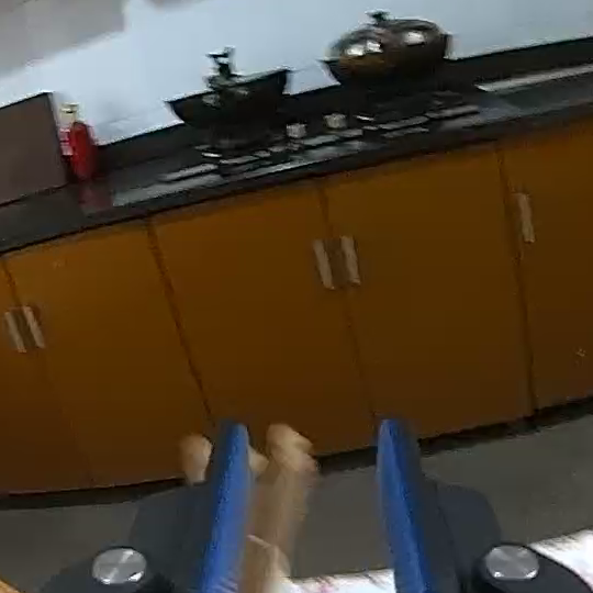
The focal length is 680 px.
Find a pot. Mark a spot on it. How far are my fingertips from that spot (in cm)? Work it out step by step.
Where the fingertips would meet: at (319, 460), depth ≈ 12.9 cm
Pot: at (392, 51), depth ≈ 148.0 cm
Forward = object depth - fingertip depth = 148.0 - 12.9 = 135.1 cm
Right of the fingertips ≈ 17.9 cm
Down from the fingertips ≈ -54.7 cm
Distance = sqrt(forward^2 + right^2 + down^2) = sqrt(135.1^2 + 17.9^2 + (-54.7)^2) = 146.8 cm
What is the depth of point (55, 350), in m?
1.544
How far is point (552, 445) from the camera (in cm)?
150.8
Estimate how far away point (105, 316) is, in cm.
150.8
